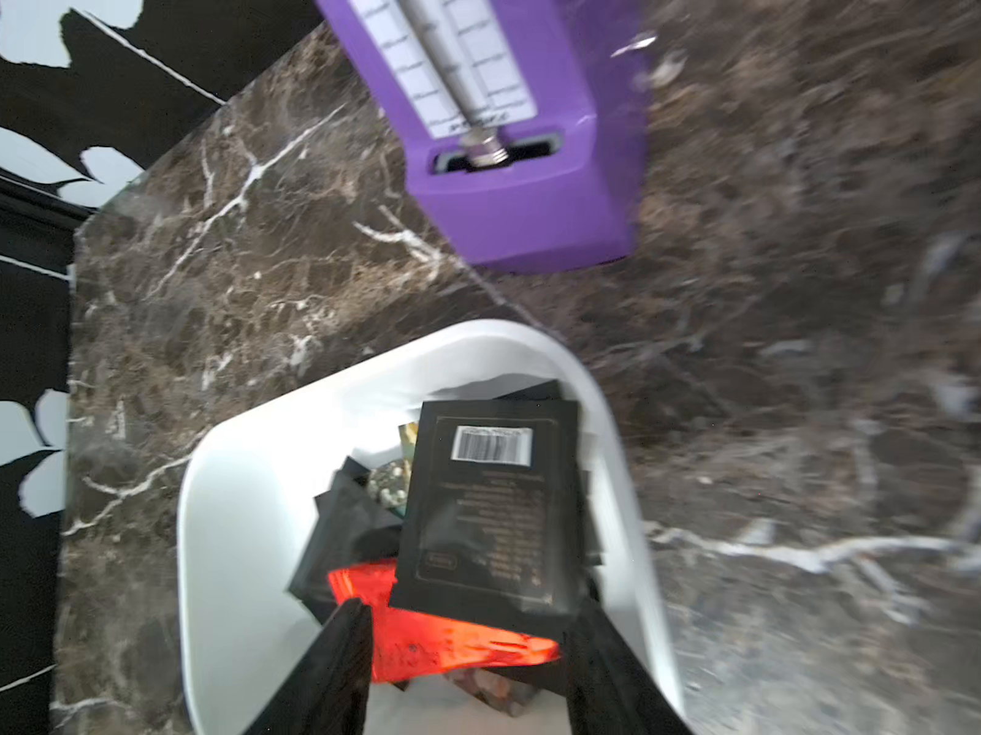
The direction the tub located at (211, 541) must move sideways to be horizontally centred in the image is right.
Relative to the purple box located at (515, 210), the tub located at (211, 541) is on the left in the image.
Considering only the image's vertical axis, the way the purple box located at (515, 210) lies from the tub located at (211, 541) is up.
